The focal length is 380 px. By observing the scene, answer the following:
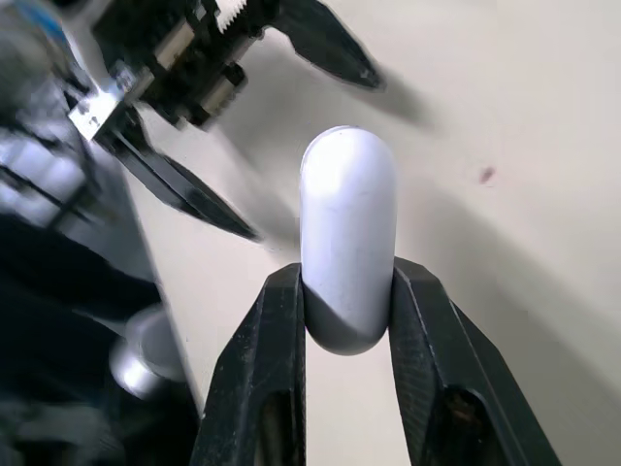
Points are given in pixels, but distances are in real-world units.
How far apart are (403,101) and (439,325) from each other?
13.8 centimetres

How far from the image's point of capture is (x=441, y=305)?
0.071 m

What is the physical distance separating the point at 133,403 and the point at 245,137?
0.281m

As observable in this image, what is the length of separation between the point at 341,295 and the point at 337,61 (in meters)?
0.112

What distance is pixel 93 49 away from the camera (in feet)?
0.457

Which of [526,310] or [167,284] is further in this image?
[167,284]

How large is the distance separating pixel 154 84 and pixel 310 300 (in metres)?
0.120

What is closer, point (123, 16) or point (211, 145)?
point (123, 16)

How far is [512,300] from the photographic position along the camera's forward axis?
5.18 inches

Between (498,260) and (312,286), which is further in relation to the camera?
(498,260)

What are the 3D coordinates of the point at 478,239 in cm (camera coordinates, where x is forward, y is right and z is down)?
(14.3, 6.3, 0.2)

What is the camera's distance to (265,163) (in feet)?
0.662

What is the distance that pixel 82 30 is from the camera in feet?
0.448

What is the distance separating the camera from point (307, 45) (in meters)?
0.161

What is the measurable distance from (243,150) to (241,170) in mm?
12

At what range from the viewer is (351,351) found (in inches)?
3.24

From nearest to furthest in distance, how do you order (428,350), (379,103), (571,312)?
(428,350)
(571,312)
(379,103)

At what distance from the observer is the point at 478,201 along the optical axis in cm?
14.8

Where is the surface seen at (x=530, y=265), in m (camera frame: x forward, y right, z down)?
(0.133, 0.077, 0.011)

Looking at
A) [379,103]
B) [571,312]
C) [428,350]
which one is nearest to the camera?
[428,350]

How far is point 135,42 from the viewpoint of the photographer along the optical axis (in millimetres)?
142

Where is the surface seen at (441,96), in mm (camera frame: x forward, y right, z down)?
(170, 58, -62)
